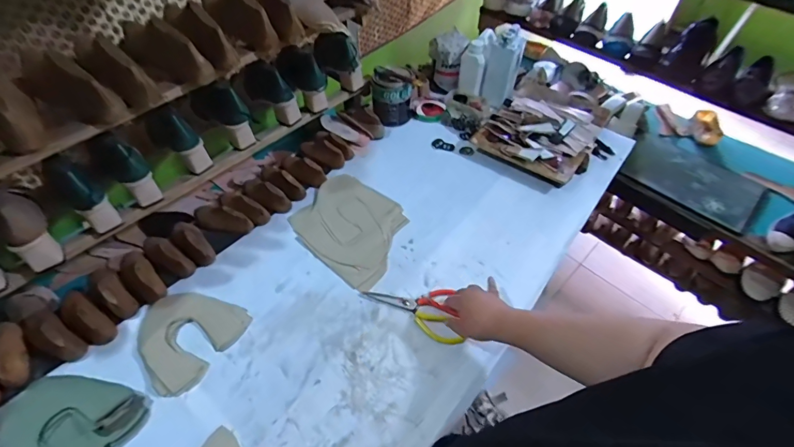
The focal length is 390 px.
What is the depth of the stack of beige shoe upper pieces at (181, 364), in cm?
70.4
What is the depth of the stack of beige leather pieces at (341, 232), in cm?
86.9
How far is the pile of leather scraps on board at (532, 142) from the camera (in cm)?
100.9
